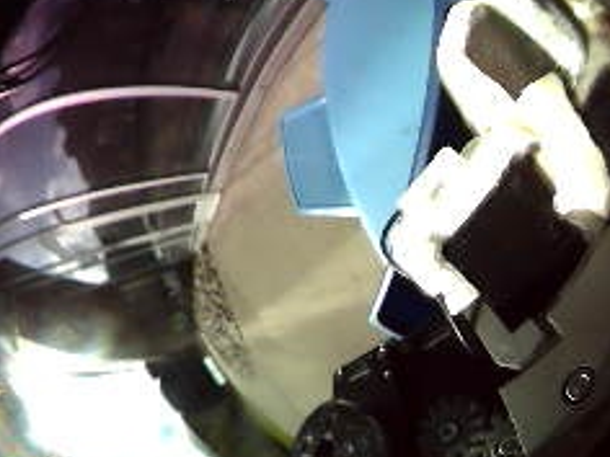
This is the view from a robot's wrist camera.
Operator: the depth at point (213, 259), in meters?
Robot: 3.87 m
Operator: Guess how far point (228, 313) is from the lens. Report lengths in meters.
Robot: 4.09 m
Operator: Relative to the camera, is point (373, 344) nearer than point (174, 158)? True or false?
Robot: true
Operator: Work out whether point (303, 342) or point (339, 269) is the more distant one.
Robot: point (303, 342)
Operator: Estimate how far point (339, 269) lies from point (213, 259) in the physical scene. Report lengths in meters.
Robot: 3.24 m
